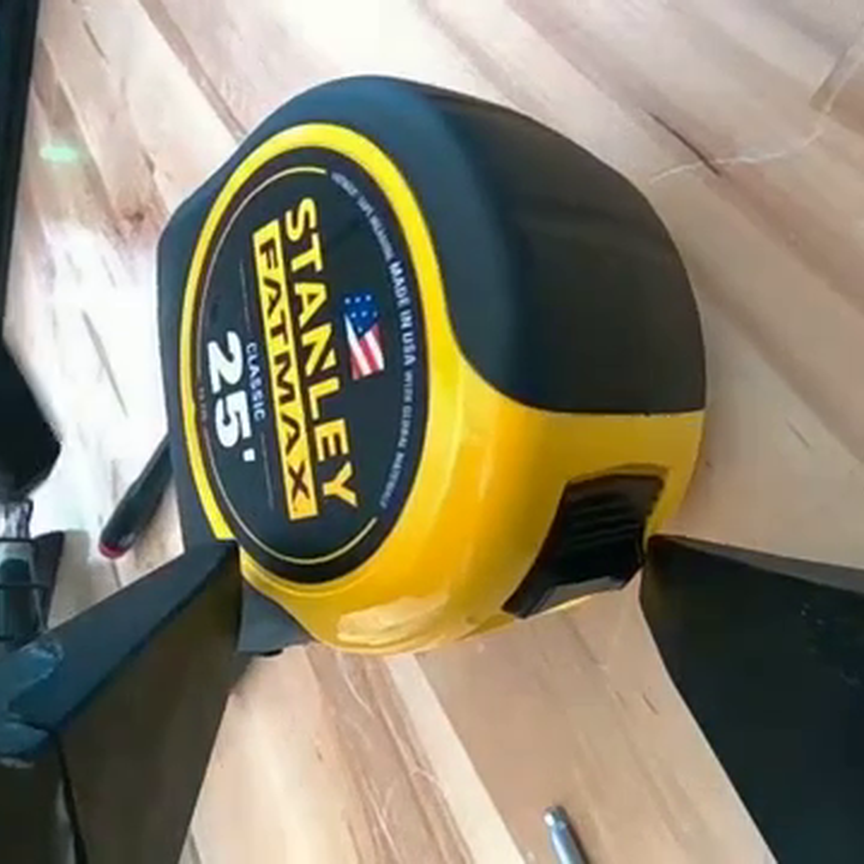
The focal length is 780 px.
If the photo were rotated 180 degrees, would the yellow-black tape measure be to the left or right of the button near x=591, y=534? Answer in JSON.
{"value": "right"}

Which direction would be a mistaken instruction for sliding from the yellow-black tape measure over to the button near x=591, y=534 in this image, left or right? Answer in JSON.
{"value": "left"}

